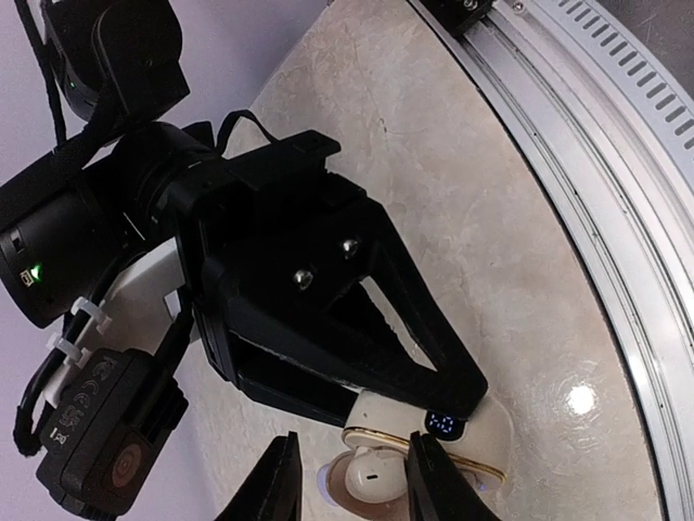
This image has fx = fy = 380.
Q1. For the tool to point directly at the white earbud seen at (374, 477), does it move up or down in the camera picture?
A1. Down

